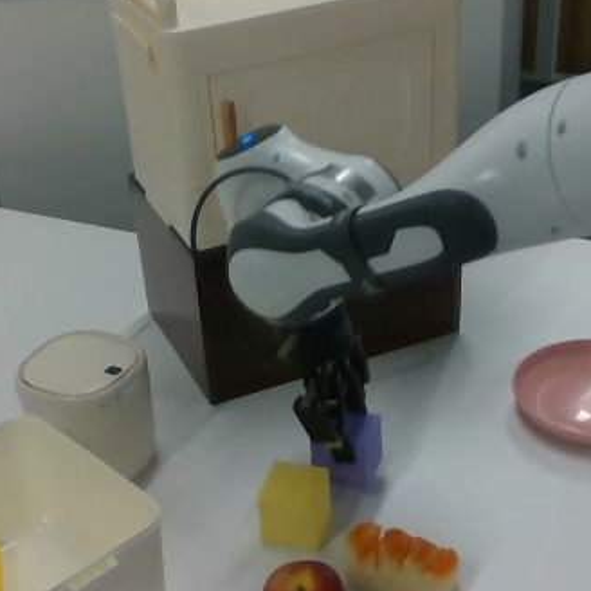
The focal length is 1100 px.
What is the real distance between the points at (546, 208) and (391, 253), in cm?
11.7
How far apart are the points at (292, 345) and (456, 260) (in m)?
0.305
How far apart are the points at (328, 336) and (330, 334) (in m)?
0.003
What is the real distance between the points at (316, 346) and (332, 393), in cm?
6.1
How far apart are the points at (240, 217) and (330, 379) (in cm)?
19.9
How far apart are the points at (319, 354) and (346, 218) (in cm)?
25.8
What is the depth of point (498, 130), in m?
0.766
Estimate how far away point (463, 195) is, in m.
0.763
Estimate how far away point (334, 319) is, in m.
1.054
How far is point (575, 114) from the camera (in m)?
0.718
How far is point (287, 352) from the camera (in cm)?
107.7
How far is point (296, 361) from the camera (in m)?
1.075
